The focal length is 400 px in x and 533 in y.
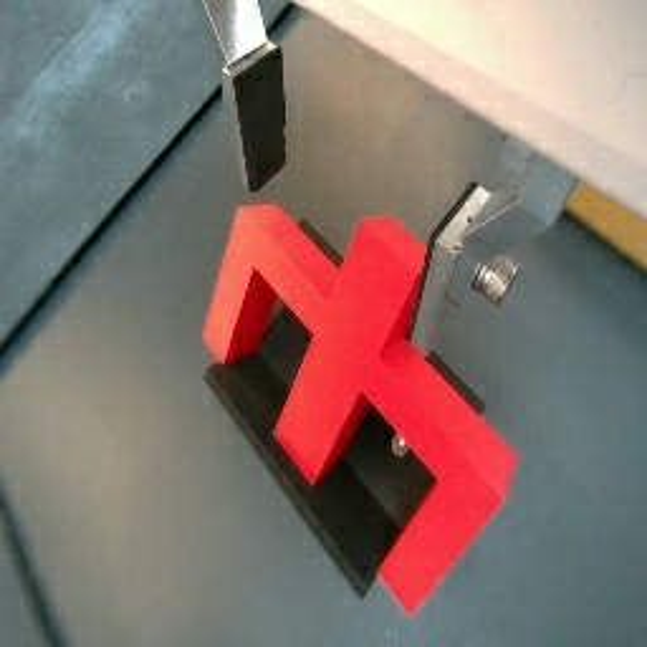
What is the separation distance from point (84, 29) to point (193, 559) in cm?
28.2

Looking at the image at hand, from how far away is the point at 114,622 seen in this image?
0.755 feet

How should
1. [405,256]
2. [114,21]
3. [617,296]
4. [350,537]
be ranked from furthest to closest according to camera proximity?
[114,21] > [617,296] > [350,537] > [405,256]

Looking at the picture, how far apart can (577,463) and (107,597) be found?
276 mm

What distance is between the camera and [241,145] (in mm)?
161

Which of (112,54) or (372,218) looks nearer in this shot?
(372,218)

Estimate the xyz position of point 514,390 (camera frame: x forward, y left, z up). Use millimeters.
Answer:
(227, -114, -29)

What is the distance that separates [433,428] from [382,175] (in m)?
0.162

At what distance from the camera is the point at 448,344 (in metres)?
0.240

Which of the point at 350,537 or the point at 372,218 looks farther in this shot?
the point at 350,537

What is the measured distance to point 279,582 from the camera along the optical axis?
221 mm

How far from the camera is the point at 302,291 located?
188 millimetres

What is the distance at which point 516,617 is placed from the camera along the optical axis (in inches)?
7.79

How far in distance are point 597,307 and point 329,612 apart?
0.203 m

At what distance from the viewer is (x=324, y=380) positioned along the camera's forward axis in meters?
0.188

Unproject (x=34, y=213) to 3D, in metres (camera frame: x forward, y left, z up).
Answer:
(0.281, 0.203, 0.059)

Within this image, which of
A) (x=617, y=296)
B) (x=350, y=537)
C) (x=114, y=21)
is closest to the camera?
(x=350, y=537)

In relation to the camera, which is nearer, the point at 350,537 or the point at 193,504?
the point at 350,537

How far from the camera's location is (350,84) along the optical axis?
0.305 meters

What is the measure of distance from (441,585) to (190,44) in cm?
32.7

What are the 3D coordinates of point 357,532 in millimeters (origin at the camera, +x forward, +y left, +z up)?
(197, -21, -79)

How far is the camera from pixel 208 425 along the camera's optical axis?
0.827ft

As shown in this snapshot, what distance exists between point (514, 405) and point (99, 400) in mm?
267
